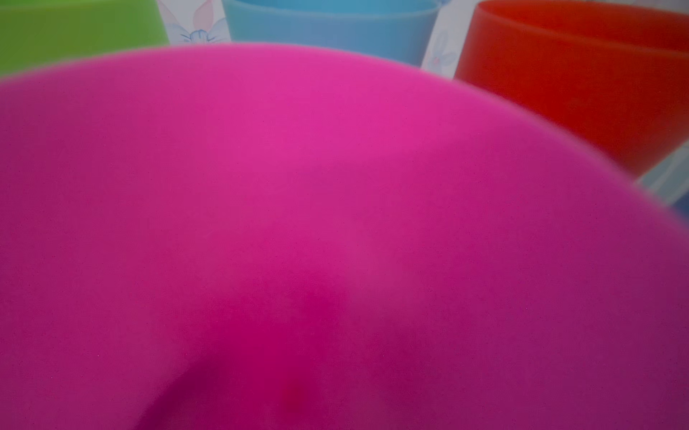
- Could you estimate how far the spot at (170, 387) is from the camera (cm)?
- 7.0 cm.
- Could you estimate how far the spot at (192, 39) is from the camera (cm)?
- 36.4 cm.
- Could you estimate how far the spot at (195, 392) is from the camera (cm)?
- 7.3 cm.
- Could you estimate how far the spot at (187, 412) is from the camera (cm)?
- 7.2 cm.
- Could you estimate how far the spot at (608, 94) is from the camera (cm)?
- 6.8 cm.
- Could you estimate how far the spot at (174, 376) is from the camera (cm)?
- 6.9 cm.
